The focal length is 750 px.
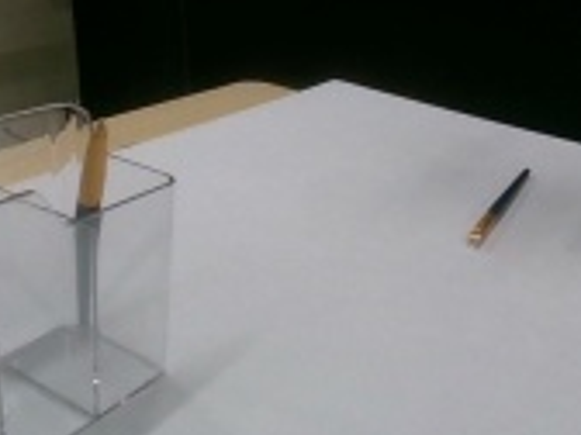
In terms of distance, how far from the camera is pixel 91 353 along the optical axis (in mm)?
257

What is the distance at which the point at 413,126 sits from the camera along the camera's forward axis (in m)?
0.654

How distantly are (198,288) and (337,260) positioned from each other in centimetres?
8.3

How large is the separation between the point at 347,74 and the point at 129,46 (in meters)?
0.459

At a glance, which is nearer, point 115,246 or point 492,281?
point 115,246

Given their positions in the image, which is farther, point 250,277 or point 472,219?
point 472,219

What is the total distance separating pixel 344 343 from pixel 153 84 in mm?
1396

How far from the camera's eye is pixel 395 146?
1.972 feet

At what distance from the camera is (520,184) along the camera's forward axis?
53.6cm

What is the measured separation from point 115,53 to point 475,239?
4.130 ft

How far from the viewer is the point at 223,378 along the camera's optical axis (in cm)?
30.8

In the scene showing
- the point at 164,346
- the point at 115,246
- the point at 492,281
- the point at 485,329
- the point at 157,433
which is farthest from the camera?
the point at 492,281

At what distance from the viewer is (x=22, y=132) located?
0.281 meters

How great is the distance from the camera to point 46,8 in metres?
1.893

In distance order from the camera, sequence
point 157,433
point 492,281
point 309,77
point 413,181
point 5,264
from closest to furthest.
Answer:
point 5,264, point 157,433, point 492,281, point 413,181, point 309,77

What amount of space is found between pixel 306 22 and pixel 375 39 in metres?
0.165

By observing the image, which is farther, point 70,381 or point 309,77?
point 309,77

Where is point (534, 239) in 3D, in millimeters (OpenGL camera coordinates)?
(149, -14, -465)

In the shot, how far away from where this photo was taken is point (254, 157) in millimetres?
550

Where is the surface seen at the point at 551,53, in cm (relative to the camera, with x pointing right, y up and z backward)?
(44.1, 27.7, -130.8)

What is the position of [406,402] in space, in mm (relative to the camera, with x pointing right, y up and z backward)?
(47, -76, -306)

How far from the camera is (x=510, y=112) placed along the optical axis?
1.384 meters

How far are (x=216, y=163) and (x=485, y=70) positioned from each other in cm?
97.6
